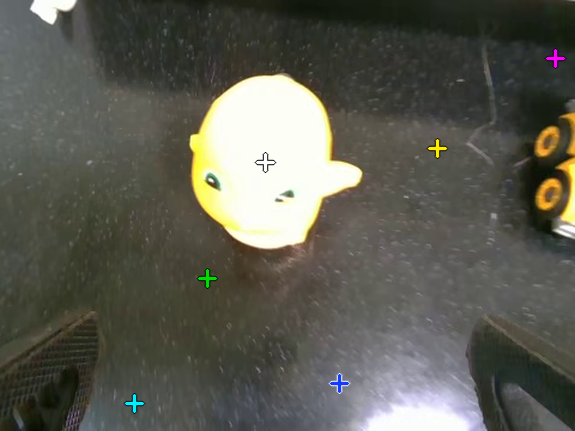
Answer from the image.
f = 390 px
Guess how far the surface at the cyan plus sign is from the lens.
23.6 centimeters
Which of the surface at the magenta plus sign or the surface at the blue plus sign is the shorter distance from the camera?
the surface at the blue plus sign
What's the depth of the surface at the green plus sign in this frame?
26.6 centimeters
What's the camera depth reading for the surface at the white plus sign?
14.7 centimeters
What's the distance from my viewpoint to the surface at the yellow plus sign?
30.5 centimeters
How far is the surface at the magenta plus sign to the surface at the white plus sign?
31.9 centimeters
